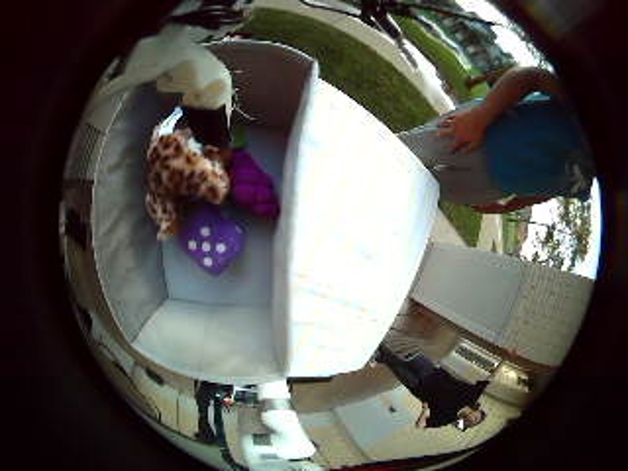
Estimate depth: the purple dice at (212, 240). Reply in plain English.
From the viewpoint of this photo, the purple dice at (212, 240) is 15.0 centimetres away.
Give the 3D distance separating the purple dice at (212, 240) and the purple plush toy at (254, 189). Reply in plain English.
The 3D distance between the purple dice at (212, 240) and the purple plush toy at (254, 189) comes to 8.1 centimetres.
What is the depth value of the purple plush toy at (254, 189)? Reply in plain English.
From where the picture was taken, the purple plush toy at (254, 189) is about 17.4 centimetres away.
